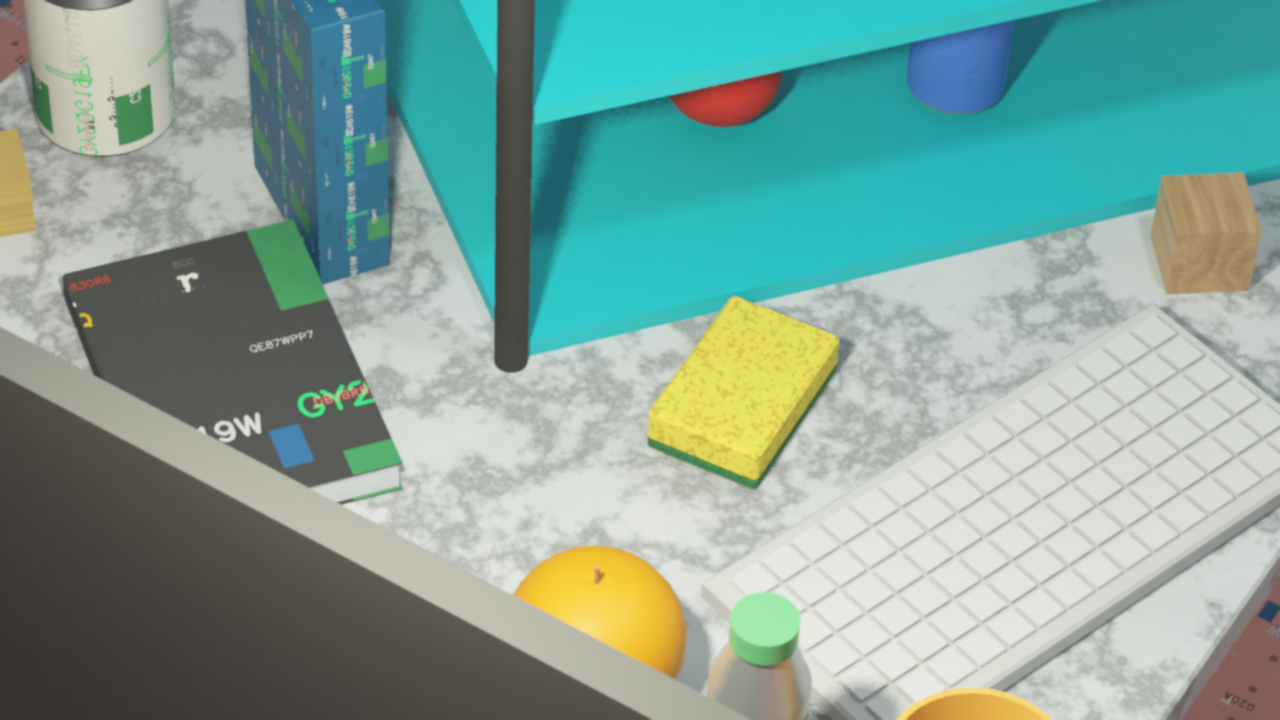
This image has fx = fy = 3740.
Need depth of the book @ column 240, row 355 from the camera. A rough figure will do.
roughly 1.8 metres

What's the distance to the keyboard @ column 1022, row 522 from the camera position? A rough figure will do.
roughly 1.8 metres

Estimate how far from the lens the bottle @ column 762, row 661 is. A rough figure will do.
roughly 1.6 metres

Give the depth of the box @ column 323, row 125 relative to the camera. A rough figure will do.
roughly 1.8 metres

